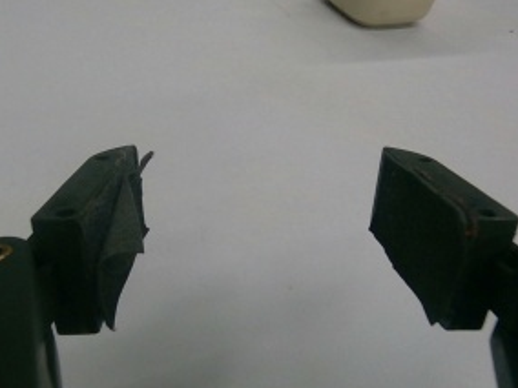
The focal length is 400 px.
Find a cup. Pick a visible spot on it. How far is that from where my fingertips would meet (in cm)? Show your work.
Where the fingertips would meet: pixel (256, 183), depth ~ 10.8 cm
Cup: pixel (383, 2), depth ~ 31.4 cm
Ahead = object depth - fingertip depth = 31.4 - 10.8 = 20.6 cm
Right of the fingertips ~ 11.1 cm
Down from the fingertips ~ -15.4 cm
Straight-line distance = sqrt(ahead**2 + right**2 + down**2) = sqrt(20.6**2 + 11.1**2 + (-15.4)**2) = 28.0 cm
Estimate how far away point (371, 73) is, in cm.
28.3
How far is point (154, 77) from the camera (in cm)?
24.2
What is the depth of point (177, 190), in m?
0.179
